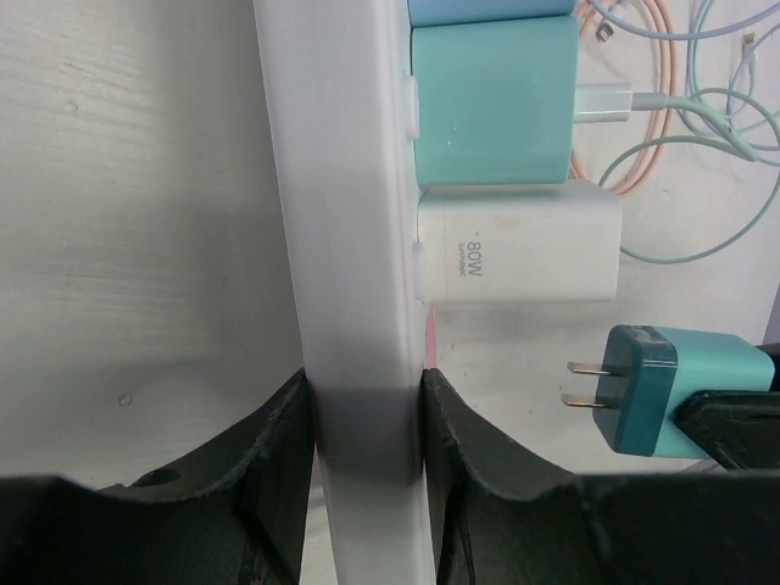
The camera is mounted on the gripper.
If the white charger were slid right in the camera's view with the gripper held still, would the two get closer? no
If the gripper and the white charger were listed in the camera's left-to-right order, would the white charger come last? yes
If you stood beside the camera facing the same way as the lens, which side is the teal plug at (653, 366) on, left or right? right
Which way, right or left, is the correct direction to pan the camera to centre the teal plug? right
Sorting the teal plug and the white charger by pixel row counted from the top, largest first, which ends up first in the list: the teal plug or the white charger? the teal plug
